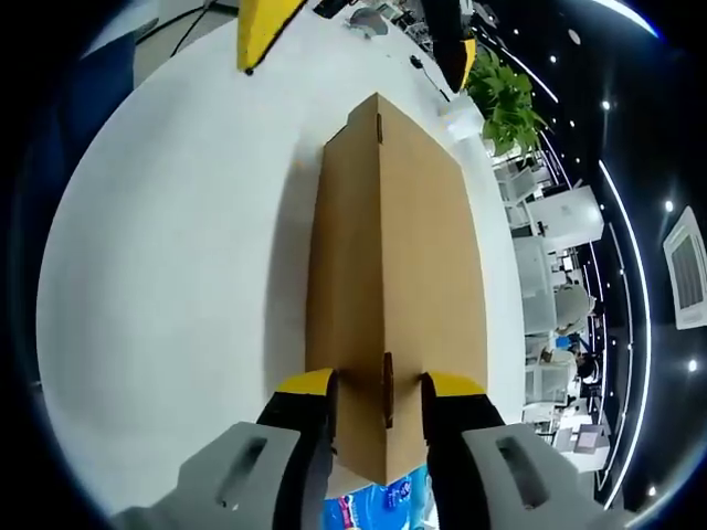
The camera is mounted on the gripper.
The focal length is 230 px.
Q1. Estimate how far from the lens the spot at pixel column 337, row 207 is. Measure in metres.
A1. about 0.176 metres

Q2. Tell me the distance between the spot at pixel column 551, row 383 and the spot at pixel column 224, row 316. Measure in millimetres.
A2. about 2459 millimetres

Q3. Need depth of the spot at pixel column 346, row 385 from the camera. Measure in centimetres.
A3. about 12.3 centimetres

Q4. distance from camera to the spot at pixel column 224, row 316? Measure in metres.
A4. about 0.142 metres

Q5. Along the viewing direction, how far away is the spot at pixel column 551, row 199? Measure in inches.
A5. about 152.4 inches

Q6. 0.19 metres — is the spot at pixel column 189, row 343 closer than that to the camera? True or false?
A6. true

